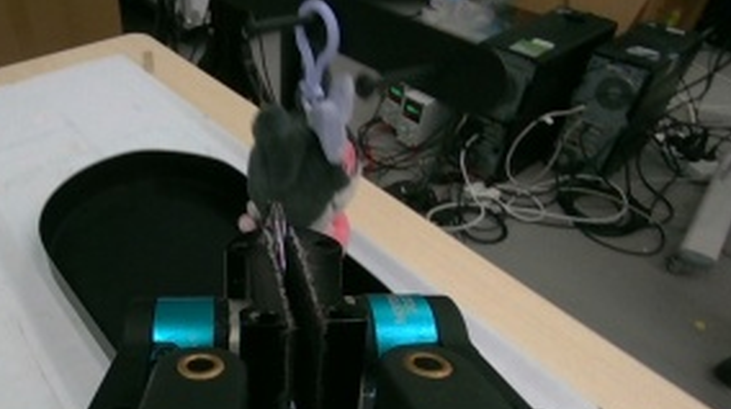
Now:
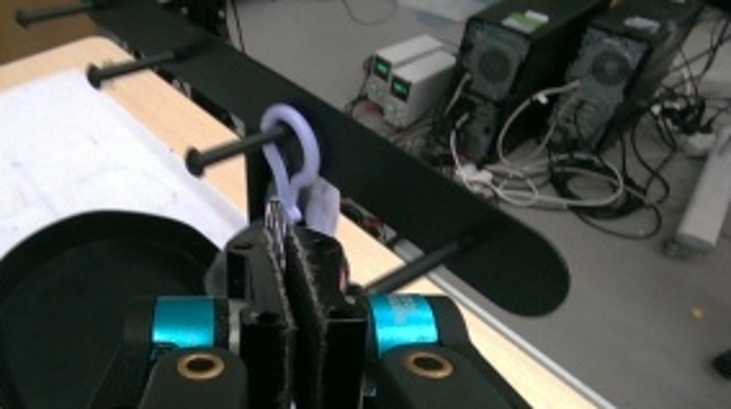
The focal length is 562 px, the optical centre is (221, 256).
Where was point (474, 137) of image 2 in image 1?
[483, 157]
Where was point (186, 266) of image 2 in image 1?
[224, 202]
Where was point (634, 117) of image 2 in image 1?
[638, 142]
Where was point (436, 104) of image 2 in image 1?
[446, 126]
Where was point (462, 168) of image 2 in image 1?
[471, 185]
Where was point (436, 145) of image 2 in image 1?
[446, 163]
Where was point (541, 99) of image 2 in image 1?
[548, 120]
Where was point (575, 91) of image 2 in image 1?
[580, 115]
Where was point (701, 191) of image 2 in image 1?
[703, 212]
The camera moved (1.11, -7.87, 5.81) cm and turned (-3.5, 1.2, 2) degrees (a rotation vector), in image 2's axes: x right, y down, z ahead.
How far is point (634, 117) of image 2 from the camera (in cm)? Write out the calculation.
Match in image 1: (638, 142)
Lens distortion: small
Without the rotation = (638, 142) rotated by (3.5, -1.2, -2) degrees = (621, 93)
Shift in y = 93 − 117 = -24 px
Pixels from centre = 93 − 256 = -163 px
Depth = (focal length × move down − pixels from centre × move ahead) / shift = (562 × (-7.87) − (-163) × 5.81) / (-24) = (-4422.94 − (-947.03)) / (-24) = -3475.91 / (-24) = 144.8 cm
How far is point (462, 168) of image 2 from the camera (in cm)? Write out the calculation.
Match in image 1: (471, 185)
Lens distortion: small
Without the rotation = (471, 185) rotated by (3.5, -1.2, -2) degrees = (456, 142)
Shift in y = 142 − 168 = -26 px
Pixels from centre = 142 − 256 = -114 px
Depth = (focal length × move down − pixels from centre × move ahead) / shift = (562 × (-7.87) − (-114) × 5.81) / (-26) = (-4422.94 − (-662.34)) / (-26) = -3760.6 / (-26) = 144.6 cm
